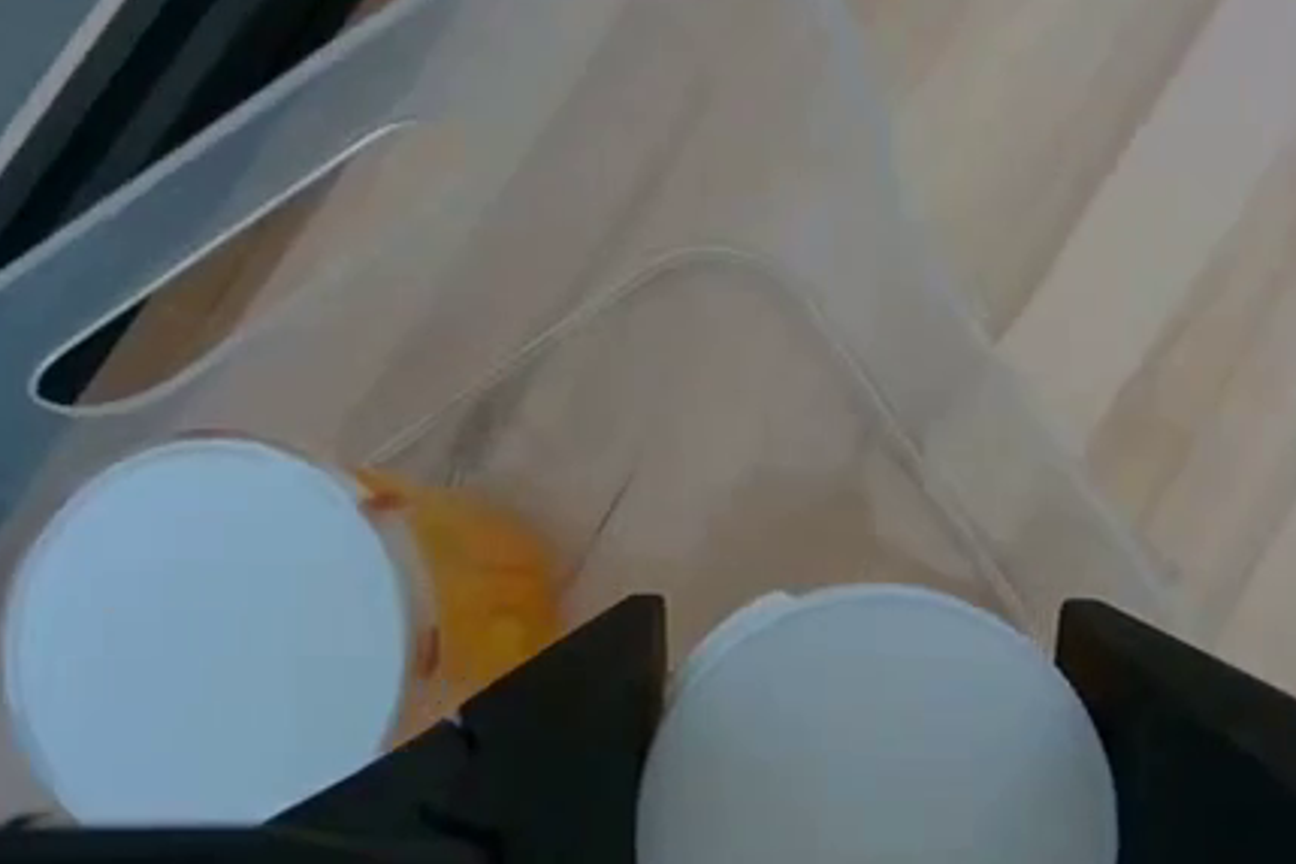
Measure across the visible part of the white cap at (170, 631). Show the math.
True span: about 4.1 cm
Edge pixels: (4, 631), (409, 631)
Apparent span = 409 - 4 = 405 px
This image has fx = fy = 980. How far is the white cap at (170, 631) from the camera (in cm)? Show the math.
Distance = focal length * true span / apparent span = 980 * 4.1 / 405 = 9.9 cm
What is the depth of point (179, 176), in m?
0.167
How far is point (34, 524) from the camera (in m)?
0.172
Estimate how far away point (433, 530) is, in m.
0.118
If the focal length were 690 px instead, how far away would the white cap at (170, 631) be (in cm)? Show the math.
Distance = focal length * true span / apparent span = 690 * 4.1 / 405 = 7.0 cm
